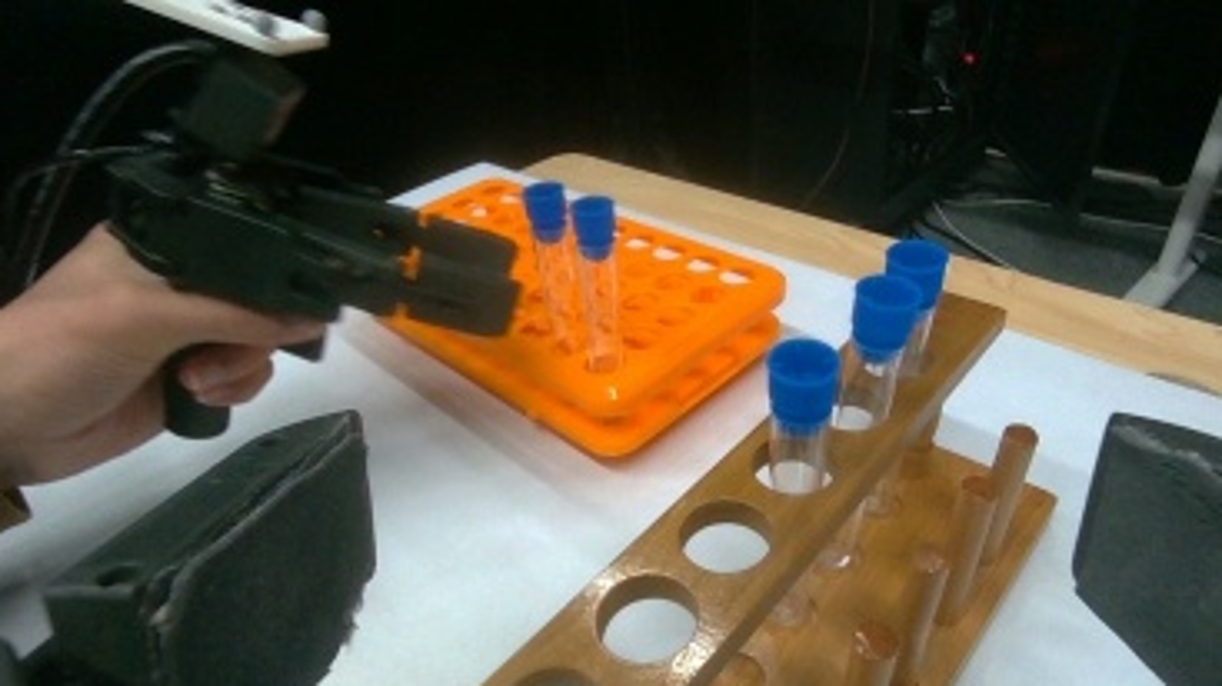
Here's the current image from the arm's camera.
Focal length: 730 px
Question: In a depth image where larger numbers mean farther from the camera, which would have the smaller value, the blue-capped tube near column 544, row 194 or the blue cap near column 804, row 357?
Answer: the blue cap

Question: Does a tool sliding straight from the test tube near column 594, row 208 to the blue cap near column 804, row 357 move toward the image's left edge?
Answer: no

Question: If the blue-capped tube near column 544, row 194 tows the blue cap near column 804, row 357 behind it, which way is the pair heading in the image, right or left?
Answer: left

Question: For a time-of-flight sensor at the lens, would the blue cap near column 804, row 357 or the test tube near column 594, row 208 return its echo later? Answer the blue cap near column 804, row 357 or the test tube near column 594, row 208.
Answer: the test tube

